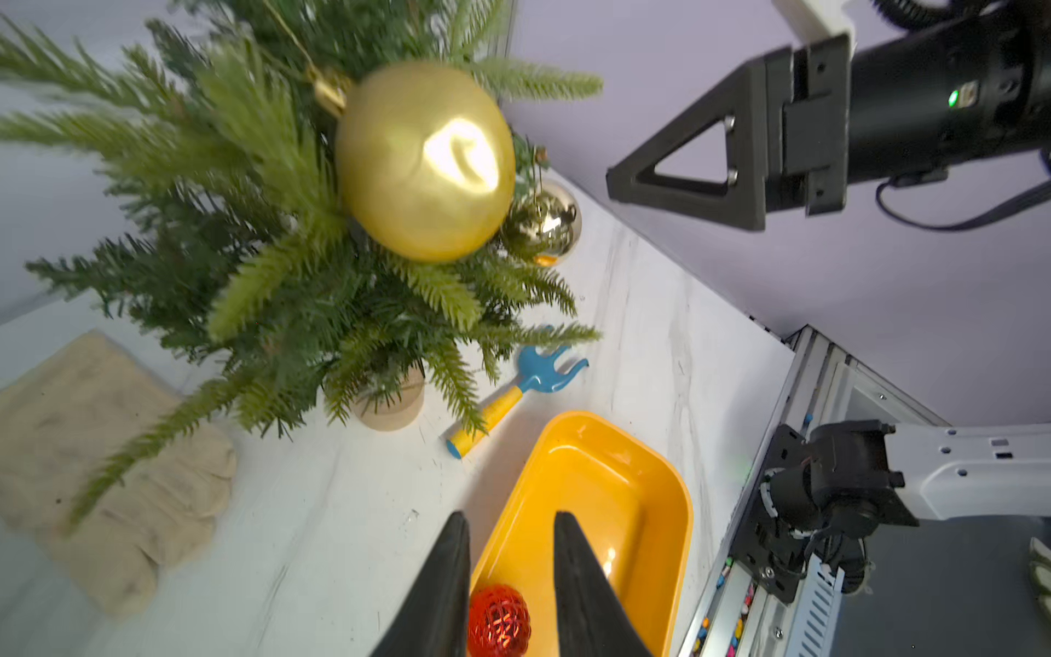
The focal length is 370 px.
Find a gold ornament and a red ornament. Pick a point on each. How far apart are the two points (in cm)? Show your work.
Gold ornament: at (425, 149), depth ≈ 9.9 cm
Red ornament: at (498, 619), depth ≈ 30.2 cm
Difference in the image plane ≈ 27.1 cm
Depth difference = 30.2 − 9.9 = 20.3 cm
Total distance = √(difference in the image plane² + depth difference²) = √(27.1² + 20.3²) = 33.9 cm
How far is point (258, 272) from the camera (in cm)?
12.7
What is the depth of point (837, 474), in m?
0.344
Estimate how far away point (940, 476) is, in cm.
29.8
